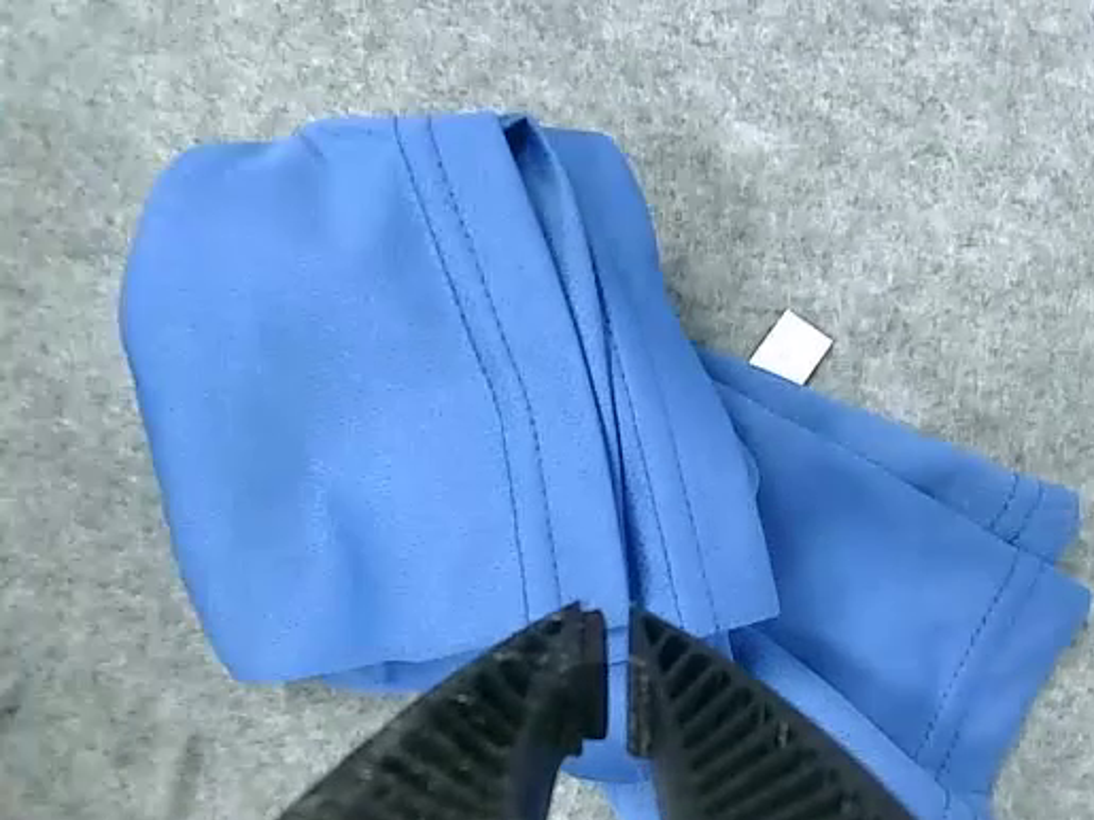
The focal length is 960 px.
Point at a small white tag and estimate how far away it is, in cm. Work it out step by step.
Pixel: (793, 347)
Edge pixels: (766, 334), (819, 369)
Size in the image = sqrt((819 - 766)**2 + (369 - 334)**2) = 64 px
Actual size ~ 1.5 cm
Depth = focal length * actual size / size in the image = 960 * 1.5 / 64 = 22.5 cm
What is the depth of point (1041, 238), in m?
0.24
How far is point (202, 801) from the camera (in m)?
0.23
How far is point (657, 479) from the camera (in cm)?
19.0
